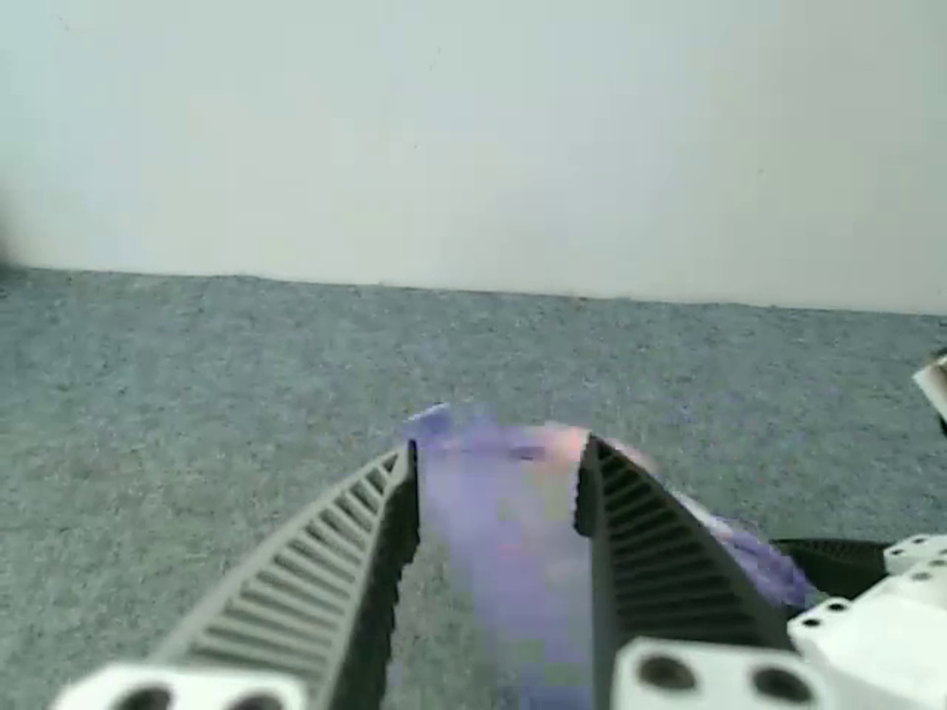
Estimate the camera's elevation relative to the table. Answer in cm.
about 34.7 cm

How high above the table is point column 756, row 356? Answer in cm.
about 0.0 cm

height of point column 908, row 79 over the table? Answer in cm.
about 20.4 cm

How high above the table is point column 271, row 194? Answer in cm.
about 7.5 cm

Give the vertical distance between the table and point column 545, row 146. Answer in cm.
about 12.9 cm

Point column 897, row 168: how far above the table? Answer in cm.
about 13.7 cm

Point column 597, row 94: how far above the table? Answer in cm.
about 17.0 cm

